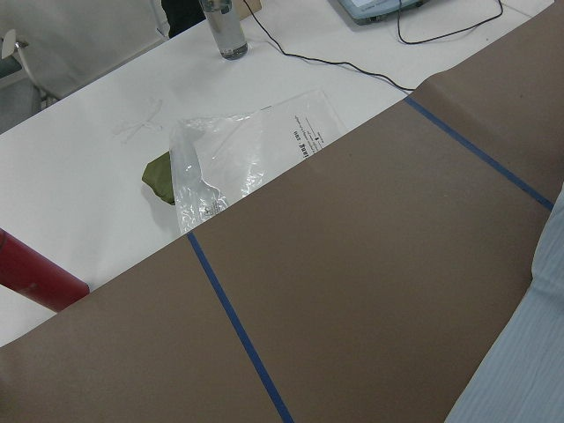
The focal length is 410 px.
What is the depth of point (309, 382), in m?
0.454
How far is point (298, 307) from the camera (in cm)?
50.4
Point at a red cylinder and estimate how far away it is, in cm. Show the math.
Pixel: (28, 273)
Edge pixels: (22, 294), (45, 258)
Size in pixels = sqrt((45 - 22)**2 + (294 - 258)**2) = 43 px
Actual size ~ 6.1 cm
Depth = focal length * actual size / size in pixels = 410 * 6.1 / 43 = 58.2 cm
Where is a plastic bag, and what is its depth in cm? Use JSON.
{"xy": [224, 158], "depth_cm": 77.5}
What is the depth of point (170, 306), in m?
0.545
